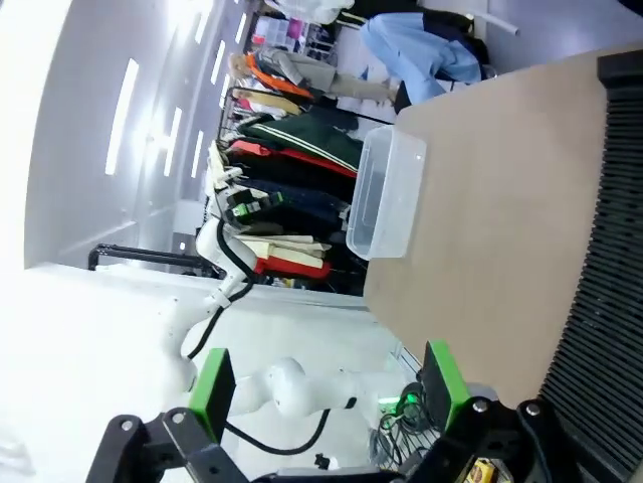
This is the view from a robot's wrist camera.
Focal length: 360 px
Please give distance of pixel column 453, row 442 from pixel column 421, row 336. I need it in cm.
70.4 centimetres

I'd like the distance from the camera to pixel column 287, row 345. I need it in cm.
206.0 centimetres

What's the straight distance from pixel column 579, row 159 over to pixel column 460, row 293 (cm)?
32.9 centimetres

is pixel column 579, row 159 closer than 95 centimetres to the camera
(Y/N)
Y

Roughly how far is pixel column 272, row 67 from pixel column 287, row 345 in the actual scene (cm)?
249.2 centimetres

From this vantage point, how far off is pixel column 460, row 293 (cm)?
63.3 centimetres

